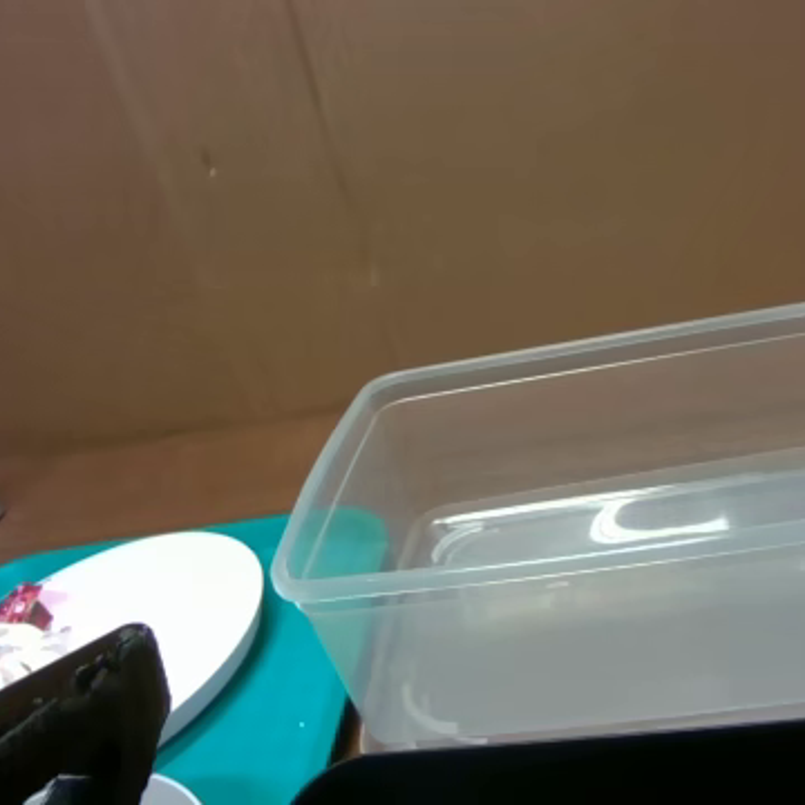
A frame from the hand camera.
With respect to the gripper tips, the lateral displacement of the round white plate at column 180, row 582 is 0.201 m to the left.
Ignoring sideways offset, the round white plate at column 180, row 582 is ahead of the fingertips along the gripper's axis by 0.280 m.
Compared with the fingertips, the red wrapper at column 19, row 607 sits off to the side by 0.277 m to the left.
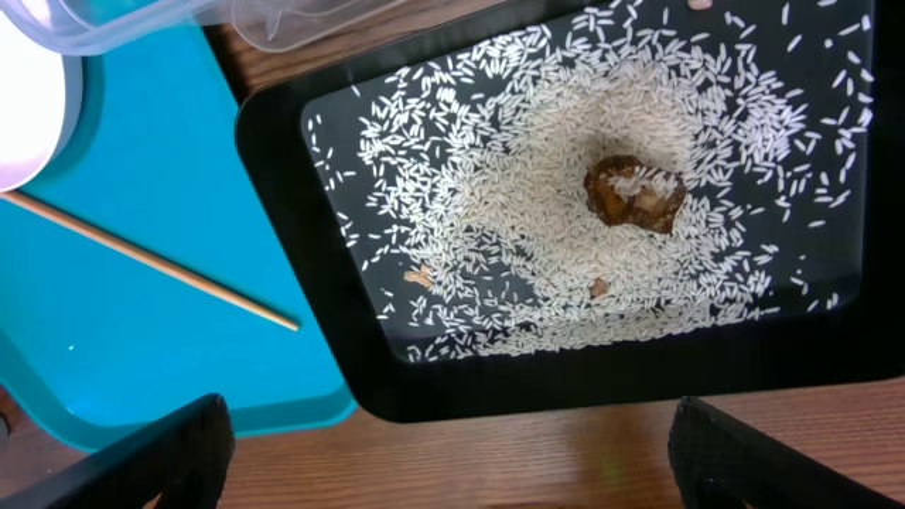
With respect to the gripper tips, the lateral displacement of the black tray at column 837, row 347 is 0.185 m to the right.
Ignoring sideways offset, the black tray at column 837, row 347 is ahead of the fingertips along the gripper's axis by 0.108 m.
